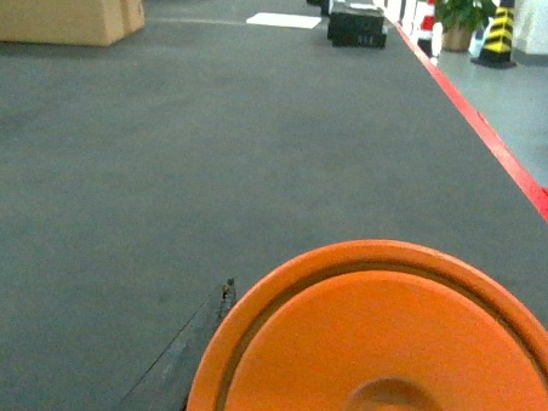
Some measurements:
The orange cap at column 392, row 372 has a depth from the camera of 6.6 centimeters.
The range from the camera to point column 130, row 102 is 86.1 centimeters.
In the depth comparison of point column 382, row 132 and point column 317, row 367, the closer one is point column 317, row 367.
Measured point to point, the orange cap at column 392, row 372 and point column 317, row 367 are 1.0 centimeters apart.
